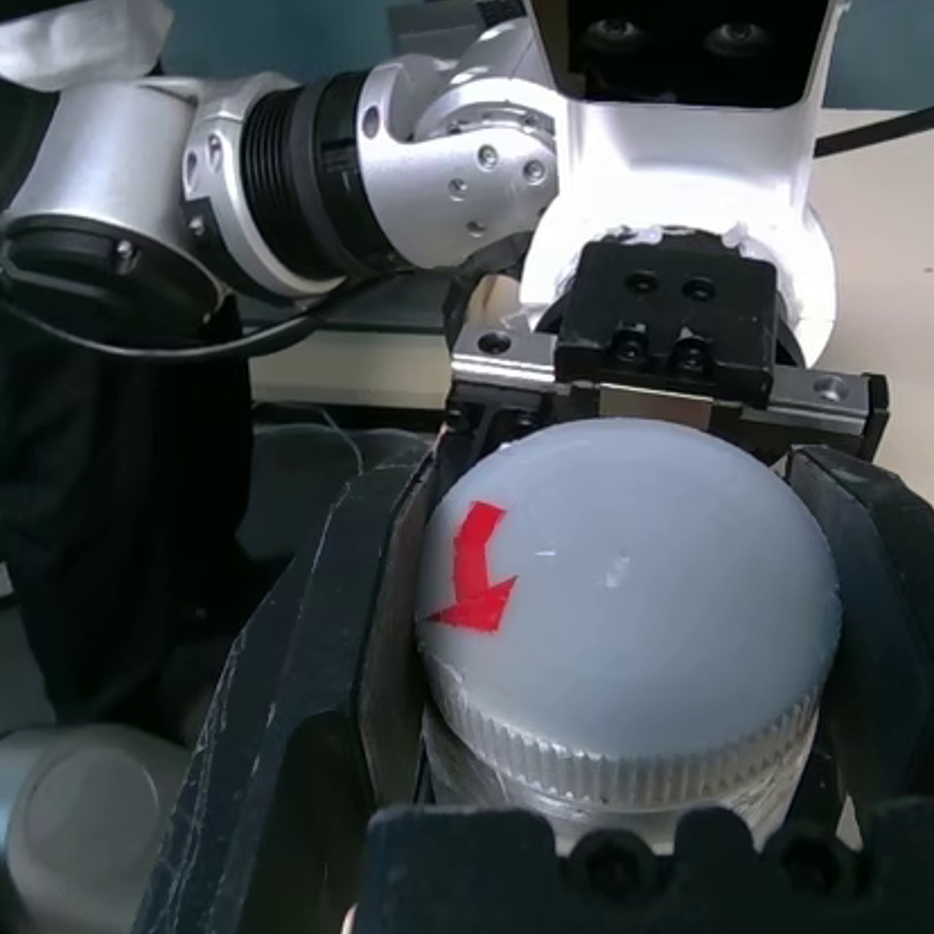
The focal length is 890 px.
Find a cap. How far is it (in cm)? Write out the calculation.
Pixel: (628, 610)
Opposite edges: (418, 635), (838, 635)
Span in the image = 838 − 418 = 420 px
True span ≈ 4.9 cm
Depth = focal length × true span / span in the image = 890 × 4.9 / 420 = 10.4 cm
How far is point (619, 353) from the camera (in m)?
0.162
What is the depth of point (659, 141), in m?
0.185
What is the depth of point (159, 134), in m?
0.272
